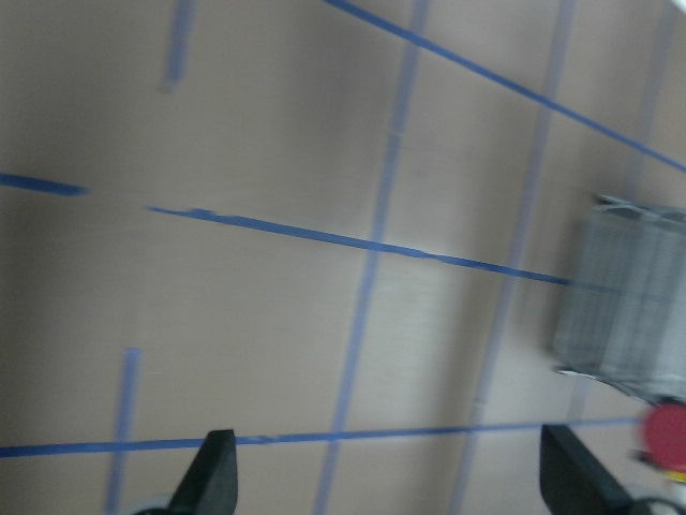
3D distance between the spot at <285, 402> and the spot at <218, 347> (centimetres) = 10.3
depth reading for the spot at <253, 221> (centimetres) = 48.5
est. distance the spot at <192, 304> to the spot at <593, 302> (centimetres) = 55.0
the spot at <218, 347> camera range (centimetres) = 49.7
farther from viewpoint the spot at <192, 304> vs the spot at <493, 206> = spot at <493, 206>
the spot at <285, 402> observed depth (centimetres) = 54.2
